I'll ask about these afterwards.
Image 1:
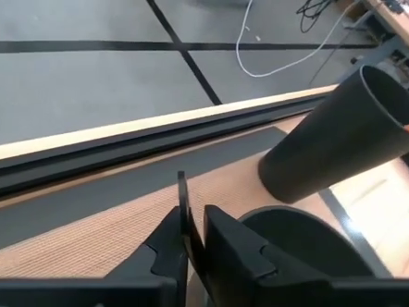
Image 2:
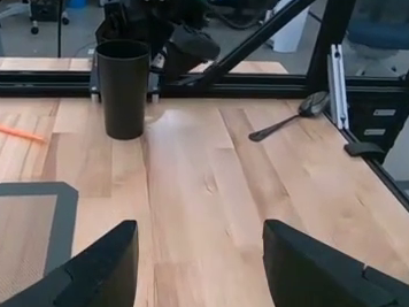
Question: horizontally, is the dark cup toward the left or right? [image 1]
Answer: right

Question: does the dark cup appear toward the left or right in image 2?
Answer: left

